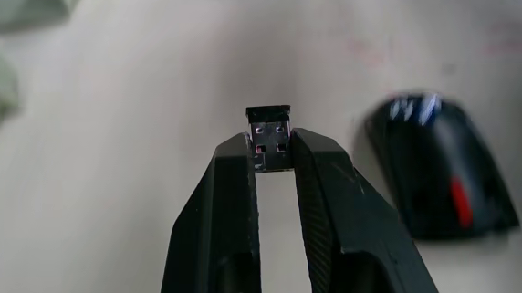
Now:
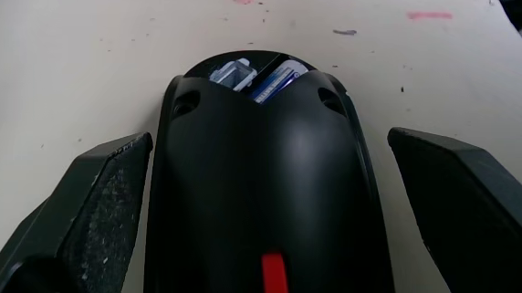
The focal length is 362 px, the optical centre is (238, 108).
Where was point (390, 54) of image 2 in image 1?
[478, 74]
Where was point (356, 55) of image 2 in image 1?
[458, 78]
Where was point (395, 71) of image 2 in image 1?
[484, 84]
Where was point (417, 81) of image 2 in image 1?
[499, 88]
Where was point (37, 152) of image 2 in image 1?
hidden
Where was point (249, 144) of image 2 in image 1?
[424, 136]
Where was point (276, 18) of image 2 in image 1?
[404, 64]
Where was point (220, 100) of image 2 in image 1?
[401, 119]
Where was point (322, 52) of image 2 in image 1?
[437, 80]
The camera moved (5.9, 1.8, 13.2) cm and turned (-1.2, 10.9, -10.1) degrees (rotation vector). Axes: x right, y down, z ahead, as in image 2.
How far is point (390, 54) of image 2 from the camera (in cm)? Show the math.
In image 1: (478, 74)
Lens distortion: small
Without the rotation = (478, 74) rotated by (1.2, -10.9, 10.1) degrees = (392, 103)
Disparity in y = 103 - 54 = 49 px
Pixels from centre = 103 - 108 = -5 px
Depth = (focal length * move down - pixels from centre * move ahead) / disparity = (362 * 1.8 - (-5) * 13.2) / 49 = (651.6 - (-66)) / 49 = 717.6 / 49 = 14.6 cm
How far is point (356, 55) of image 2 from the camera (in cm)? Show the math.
In image 1: (458, 78)
Lens distortion: small
Without the rotation = (458, 78) rotated by (1.2, -10.9, 10.1) degrees = (375, 103)
Disparity in y = 103 - 55 = 48 px
Pixels from centre = 103 - 108 = -5 px
Depth = (focal length * move down - pixels from centre * move ahead) / disparity = (362 * 1.8 - (-5) * 13.2) / 48 = (651.6 - (-66)) / 48 = 717.6 / 48 = 15.0 cm
